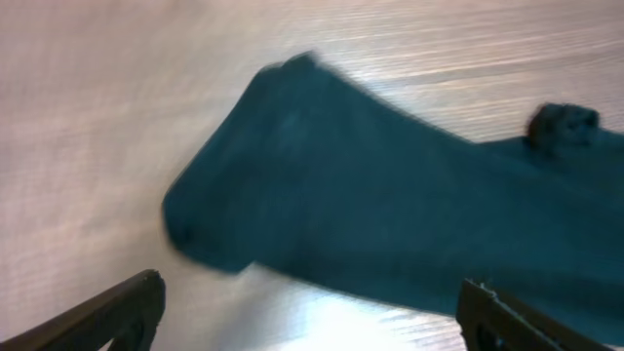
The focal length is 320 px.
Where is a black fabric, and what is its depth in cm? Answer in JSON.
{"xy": [330, 191], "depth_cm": 28.1}
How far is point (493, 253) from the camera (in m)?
0.284
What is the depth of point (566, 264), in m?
0.289
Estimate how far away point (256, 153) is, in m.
0.277
